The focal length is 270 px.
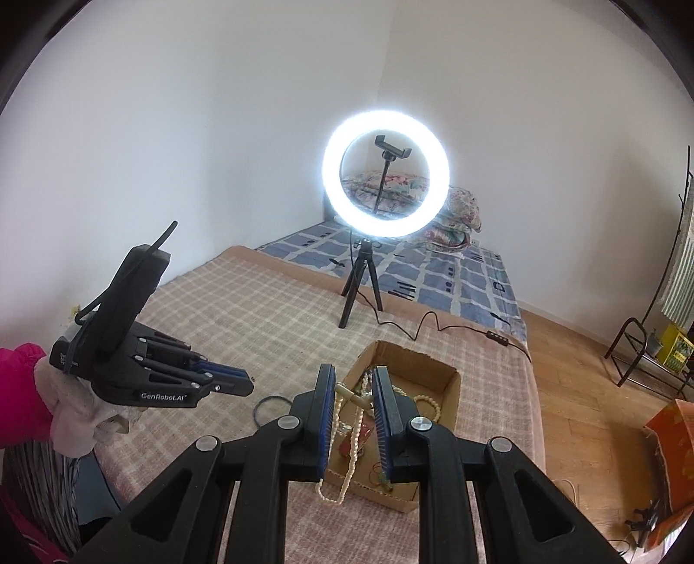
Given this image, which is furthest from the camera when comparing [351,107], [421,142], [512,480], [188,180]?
[351,107]

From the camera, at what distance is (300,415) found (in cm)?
8.1

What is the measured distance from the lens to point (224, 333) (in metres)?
0.51

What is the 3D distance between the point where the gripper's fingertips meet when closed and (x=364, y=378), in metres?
0.35

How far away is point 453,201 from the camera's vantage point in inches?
42.77

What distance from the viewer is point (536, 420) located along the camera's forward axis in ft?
1.33

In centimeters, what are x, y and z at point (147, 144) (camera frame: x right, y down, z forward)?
(-47.1, -36.7, 40.7)

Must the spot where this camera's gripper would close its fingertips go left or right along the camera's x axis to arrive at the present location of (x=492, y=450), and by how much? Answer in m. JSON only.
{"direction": "right", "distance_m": 0.039}

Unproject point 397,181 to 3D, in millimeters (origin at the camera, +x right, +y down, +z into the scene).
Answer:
(228, -577, 1175)

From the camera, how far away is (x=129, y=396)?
119 mm

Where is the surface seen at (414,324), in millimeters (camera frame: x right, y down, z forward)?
(161, 57, 651)

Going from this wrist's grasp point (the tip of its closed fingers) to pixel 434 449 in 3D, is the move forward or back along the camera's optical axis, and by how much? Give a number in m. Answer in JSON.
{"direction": "back", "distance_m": 0.067}

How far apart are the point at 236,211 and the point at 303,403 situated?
866mm

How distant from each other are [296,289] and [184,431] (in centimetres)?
46.7

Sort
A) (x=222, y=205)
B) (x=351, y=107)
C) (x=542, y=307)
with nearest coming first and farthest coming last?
(x=222, y=205)
(x=351, y=107)
(x=542, y=307)

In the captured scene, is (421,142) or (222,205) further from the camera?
(222,205)

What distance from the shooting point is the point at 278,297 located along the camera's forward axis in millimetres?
659

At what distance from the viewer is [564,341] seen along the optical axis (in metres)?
1.32

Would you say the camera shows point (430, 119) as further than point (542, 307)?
No

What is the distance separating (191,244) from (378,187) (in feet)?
2.87

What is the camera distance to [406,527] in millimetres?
245

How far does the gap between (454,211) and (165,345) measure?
117.8 centimetres

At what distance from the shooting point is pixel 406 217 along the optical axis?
1.627 feet

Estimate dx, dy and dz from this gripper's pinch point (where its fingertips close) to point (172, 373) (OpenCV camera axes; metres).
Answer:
(-0.133, 0.017, 0.033)

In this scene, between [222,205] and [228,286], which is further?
[222,205]

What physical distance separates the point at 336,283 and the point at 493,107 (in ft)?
4.92

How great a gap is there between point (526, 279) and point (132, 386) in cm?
194.4
